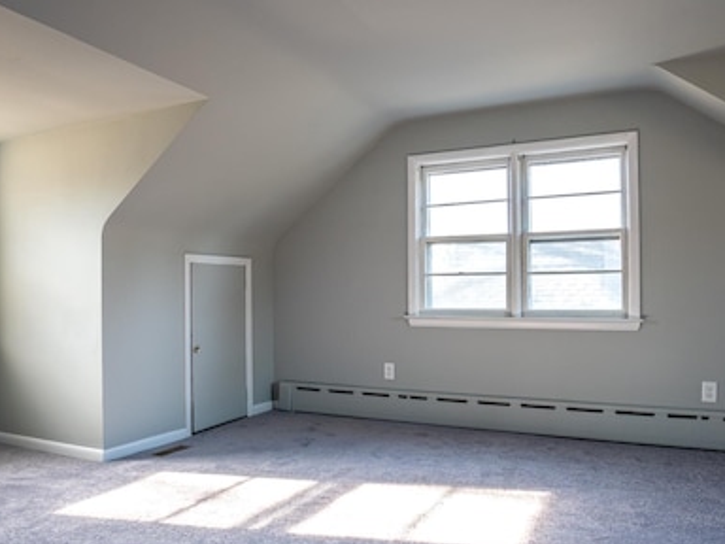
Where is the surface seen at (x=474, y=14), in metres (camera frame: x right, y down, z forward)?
(0.58, -1.32, 3.15)

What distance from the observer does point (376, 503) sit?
308 cm

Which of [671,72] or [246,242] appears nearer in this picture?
[671,72]

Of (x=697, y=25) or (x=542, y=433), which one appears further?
(x=542, y=433)

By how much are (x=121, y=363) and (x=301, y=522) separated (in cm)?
196

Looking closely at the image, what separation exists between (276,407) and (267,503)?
2487mm

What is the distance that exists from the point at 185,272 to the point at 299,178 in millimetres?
1189

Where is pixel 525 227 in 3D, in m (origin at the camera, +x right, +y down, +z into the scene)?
(1.29, -0.34, 4.68)

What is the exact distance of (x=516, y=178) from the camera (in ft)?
15.4

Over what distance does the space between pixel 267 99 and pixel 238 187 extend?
90 centimetres

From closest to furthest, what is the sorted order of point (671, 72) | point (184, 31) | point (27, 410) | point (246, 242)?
1. point (184, 31)
2. point (671, 72)
3. point (27, 410)
4. point (246, 242)

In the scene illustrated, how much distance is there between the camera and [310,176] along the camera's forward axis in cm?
508

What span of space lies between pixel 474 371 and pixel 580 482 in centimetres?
154

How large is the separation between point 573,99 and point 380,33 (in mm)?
1852

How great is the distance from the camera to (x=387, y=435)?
14.9 ft

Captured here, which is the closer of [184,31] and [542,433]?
[184,31]

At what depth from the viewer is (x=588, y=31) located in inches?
132

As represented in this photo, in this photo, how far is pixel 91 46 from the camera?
289 cm

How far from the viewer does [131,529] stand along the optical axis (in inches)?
110

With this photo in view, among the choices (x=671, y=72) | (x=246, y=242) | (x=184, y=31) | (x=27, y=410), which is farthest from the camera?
(x=246, y=242)

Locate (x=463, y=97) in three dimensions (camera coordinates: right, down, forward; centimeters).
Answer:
(75, -128, 448)

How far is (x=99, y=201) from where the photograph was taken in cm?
408

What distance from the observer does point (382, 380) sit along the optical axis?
5.15m
